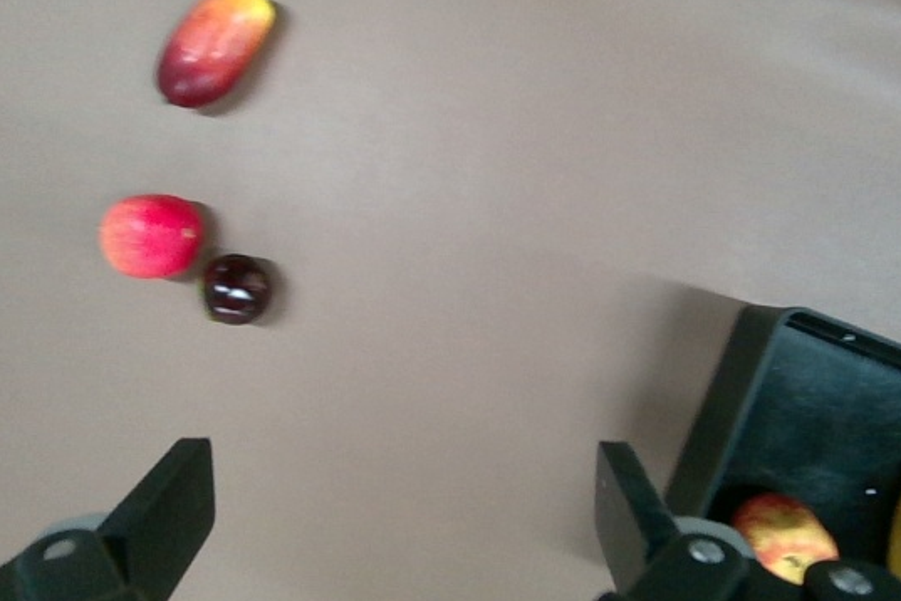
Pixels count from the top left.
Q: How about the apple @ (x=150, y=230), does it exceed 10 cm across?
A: Nope
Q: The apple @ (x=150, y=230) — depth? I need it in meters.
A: 0.534 m
